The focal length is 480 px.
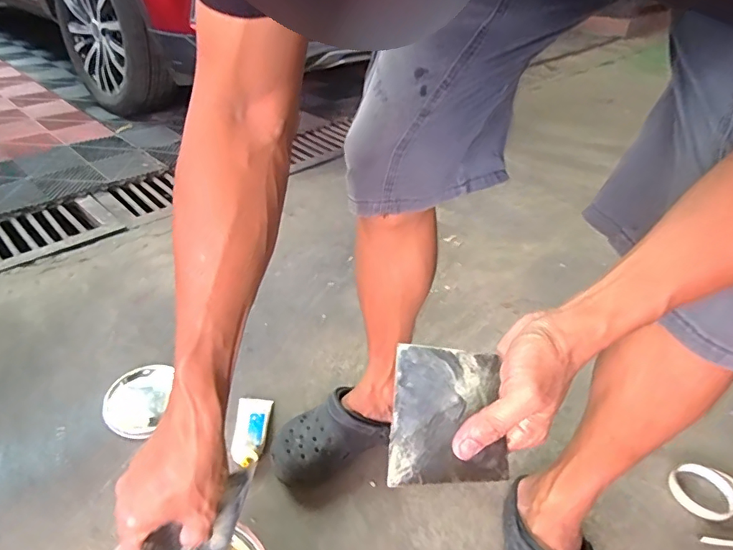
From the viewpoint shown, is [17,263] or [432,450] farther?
[17,263]

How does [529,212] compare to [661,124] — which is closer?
[661,124]

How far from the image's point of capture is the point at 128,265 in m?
1.109

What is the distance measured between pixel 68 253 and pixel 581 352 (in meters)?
1.227

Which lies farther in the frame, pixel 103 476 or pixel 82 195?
pixel 82 195

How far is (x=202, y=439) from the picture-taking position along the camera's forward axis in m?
0.332

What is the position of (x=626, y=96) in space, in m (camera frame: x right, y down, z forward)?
(1.123, -0.786, 2.317)

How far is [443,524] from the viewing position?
2.276ft

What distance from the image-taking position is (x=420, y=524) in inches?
27.16

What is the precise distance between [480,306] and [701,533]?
52.2 cm

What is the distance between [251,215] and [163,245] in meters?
0.960

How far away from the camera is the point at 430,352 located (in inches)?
16.77

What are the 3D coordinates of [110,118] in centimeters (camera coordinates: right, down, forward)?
(-111.1, -67.8, 196.0)

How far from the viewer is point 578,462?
0.597m

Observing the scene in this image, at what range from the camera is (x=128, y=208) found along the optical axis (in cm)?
139.4

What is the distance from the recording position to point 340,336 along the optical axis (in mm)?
971

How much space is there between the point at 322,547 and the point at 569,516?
12.40 inches

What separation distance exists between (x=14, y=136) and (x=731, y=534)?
227.7cm

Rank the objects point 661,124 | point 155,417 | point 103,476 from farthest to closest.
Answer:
point 155,417, point 103,476, point 661,124

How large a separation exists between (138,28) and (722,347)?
192.5 centimetres

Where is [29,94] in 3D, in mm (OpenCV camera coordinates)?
(-1629, -870, 2140)

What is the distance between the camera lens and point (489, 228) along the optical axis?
4.417 ft

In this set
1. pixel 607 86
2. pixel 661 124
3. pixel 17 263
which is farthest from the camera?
pixel 607 86
